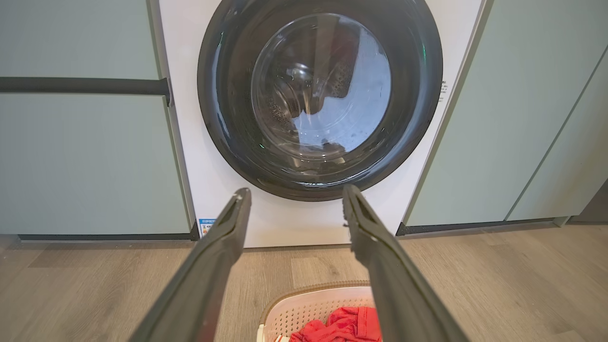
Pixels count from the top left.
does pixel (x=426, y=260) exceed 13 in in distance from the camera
yes
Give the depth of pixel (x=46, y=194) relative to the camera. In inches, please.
about 21.5 in
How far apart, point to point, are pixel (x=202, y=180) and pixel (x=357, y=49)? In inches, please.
about 18.1 in
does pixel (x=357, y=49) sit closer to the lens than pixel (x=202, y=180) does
yes
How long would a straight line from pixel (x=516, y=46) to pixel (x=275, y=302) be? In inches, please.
about 30.9 in
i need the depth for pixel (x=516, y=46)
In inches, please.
about 20.8 in
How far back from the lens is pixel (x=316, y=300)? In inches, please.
about 19.2 in
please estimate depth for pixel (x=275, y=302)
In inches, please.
about 17.6 in
